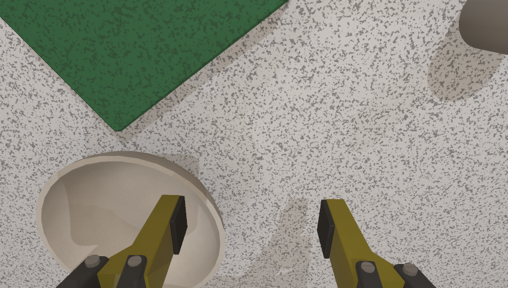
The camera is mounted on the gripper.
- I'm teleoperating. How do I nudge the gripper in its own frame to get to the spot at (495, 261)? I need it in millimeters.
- Shift 172 millimetres right, 69 millimetres down and 34 millimetres forward.
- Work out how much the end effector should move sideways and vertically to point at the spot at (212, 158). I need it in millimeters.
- 25 millimetres left and 12 millimetres up should do it.
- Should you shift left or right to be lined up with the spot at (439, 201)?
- Pretty sure it's right.
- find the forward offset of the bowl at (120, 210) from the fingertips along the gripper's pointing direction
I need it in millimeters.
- 33 millimetres from the fingertips.
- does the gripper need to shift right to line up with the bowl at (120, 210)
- no
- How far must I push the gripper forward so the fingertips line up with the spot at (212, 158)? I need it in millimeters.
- 36 millimetres ahead.
